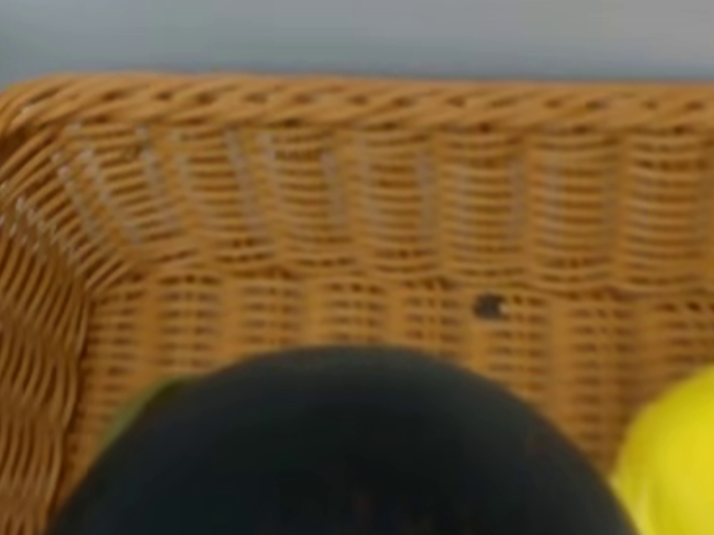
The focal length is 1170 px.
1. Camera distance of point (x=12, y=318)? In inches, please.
13.0
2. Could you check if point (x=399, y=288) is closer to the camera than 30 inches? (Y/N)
Y
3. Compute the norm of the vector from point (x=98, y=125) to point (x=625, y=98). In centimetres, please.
14.5
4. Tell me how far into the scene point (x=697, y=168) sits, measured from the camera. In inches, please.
13.2
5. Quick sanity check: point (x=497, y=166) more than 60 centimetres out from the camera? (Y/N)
N
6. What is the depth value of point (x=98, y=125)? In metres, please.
0.331
